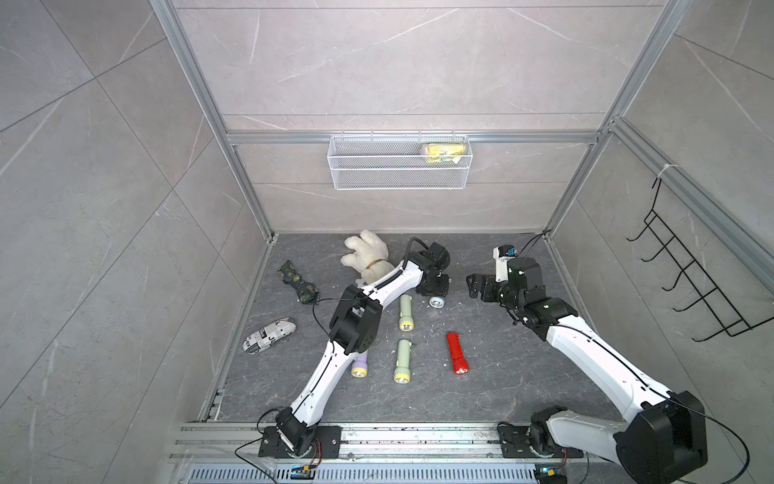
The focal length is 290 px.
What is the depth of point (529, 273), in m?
0.603
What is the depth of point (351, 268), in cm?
108.9
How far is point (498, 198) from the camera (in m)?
1.145
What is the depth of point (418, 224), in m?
1.241
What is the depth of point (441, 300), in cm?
96.7
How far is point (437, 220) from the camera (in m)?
1.236
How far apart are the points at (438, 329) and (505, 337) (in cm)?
21.3
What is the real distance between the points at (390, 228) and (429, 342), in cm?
53.3
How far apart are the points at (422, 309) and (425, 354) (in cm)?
15.9
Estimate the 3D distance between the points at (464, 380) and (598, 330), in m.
0.527
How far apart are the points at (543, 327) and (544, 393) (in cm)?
38.9
